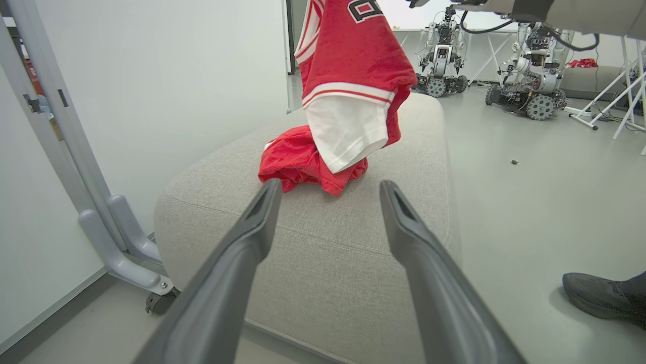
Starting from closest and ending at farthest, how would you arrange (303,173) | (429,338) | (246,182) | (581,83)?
(429,338), (303,173), (246,182), (581,83)

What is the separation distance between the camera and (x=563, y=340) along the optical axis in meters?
0.51

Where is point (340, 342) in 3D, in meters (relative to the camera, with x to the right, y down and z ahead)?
(0.027, 0.254, 0.369)

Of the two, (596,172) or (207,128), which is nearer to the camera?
(207,128)

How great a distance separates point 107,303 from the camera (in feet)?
1.94

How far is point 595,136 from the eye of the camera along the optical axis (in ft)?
5.53

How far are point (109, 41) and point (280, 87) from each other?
2.657 feet

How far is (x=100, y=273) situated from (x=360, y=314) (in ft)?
2.19

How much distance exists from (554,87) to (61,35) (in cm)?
304.9

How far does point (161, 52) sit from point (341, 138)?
0.64 meters

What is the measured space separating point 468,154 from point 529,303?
96.7 cm

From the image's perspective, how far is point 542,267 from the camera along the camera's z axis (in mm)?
692

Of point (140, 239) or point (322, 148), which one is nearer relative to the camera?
point (322, 148)

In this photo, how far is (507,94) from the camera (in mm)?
2383

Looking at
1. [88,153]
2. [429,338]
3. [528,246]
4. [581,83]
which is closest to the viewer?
[429,338]

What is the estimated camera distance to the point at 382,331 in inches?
13.03

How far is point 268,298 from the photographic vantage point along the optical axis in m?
0.39

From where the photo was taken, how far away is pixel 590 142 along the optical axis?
1582mm

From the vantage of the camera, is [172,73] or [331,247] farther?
[172,73]

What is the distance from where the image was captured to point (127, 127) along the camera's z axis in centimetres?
61.3

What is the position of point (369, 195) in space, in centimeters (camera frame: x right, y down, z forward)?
(7.2, 3.4, 38.6)

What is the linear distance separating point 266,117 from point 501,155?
1321mm

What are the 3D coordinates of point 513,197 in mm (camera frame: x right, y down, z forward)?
(795, 99, 1014)
